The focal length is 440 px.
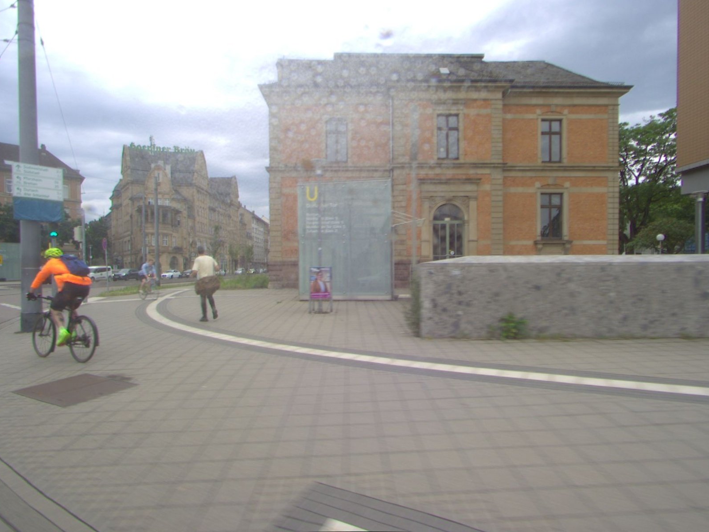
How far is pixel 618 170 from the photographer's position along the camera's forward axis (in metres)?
24.8

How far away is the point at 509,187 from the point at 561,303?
1872 cm

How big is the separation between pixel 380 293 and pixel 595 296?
8708mm

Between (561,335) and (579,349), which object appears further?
(561,335)

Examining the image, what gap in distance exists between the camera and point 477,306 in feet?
25.4

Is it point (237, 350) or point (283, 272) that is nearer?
point (237, 350)

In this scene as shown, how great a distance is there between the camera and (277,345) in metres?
7.60

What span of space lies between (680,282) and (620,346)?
1.61 m

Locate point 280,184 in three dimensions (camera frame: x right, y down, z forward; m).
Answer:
(-4.17, -4.42, 24.60)

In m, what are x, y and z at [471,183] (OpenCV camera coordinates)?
(6.38, -4.33, 23.91)

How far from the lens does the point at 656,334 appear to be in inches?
291

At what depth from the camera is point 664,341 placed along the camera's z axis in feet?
23.5

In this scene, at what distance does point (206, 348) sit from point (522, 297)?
5.61m

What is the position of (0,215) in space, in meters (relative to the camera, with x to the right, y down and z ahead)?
(-47.70, -6.51, 58.90)

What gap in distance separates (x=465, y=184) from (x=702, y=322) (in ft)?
57.0

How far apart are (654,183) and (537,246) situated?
33950mm

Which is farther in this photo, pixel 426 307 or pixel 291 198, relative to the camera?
pixel 291 198

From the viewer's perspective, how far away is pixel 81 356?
706 cm

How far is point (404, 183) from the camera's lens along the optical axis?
23971 mm

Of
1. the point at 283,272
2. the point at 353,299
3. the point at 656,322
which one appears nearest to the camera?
the point at 656,322

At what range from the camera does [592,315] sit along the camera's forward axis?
7.54 metres

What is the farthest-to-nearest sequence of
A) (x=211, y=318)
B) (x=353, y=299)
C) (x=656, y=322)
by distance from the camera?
(x=353, y=299), (x=211, y=318), (x=656, y=322)

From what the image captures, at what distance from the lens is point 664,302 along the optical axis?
7410mm
